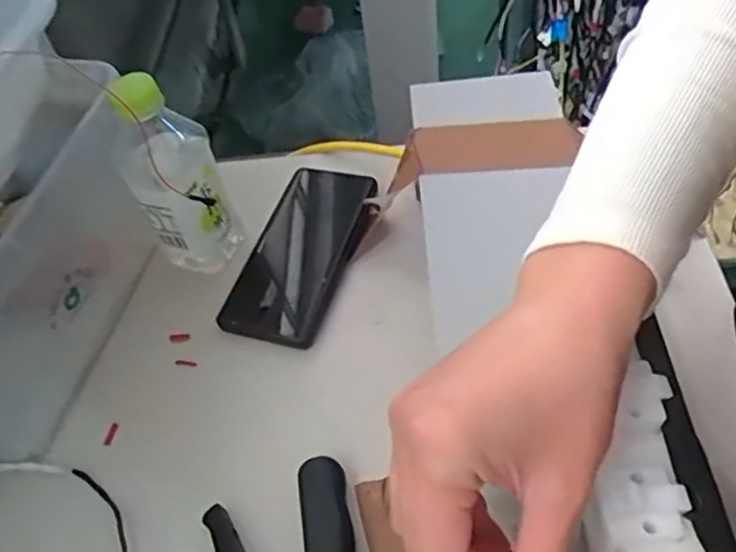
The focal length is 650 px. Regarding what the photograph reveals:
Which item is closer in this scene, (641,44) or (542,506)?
(542,506)

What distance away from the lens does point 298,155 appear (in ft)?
1.935

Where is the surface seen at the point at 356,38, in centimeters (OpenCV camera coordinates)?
(-4.0, -80.9, 220.7)

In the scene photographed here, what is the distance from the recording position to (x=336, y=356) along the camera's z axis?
461 mm

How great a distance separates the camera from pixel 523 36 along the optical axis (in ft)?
3.298

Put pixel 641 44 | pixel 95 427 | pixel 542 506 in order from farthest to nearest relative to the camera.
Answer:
pixel 95 427 → pixel 641 44 → pixel 542 506

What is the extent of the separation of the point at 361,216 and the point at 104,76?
0.702 ft

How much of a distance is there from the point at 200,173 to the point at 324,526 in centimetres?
25.3

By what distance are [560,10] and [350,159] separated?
0.528m

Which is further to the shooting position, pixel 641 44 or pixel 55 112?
pixel 55 112

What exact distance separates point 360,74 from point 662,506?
212.1cm

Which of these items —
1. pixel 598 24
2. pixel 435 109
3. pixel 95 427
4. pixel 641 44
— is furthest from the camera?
pixel 598 24

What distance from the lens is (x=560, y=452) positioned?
220 millimetres

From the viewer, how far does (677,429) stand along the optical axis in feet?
0.919

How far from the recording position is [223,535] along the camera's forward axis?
39.3 centimetres

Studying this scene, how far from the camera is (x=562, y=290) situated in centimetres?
24.7

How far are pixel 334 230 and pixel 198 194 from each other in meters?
0.121

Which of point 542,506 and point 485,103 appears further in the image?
point 485,103

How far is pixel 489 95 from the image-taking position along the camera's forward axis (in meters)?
0.523

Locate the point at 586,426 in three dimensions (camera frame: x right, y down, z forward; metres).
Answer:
(0.076, 0.052, 0.224)

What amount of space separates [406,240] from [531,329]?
0.283 metres

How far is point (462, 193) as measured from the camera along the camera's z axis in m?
0.445

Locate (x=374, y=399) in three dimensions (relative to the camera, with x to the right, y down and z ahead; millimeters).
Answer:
(4, 84, 441)
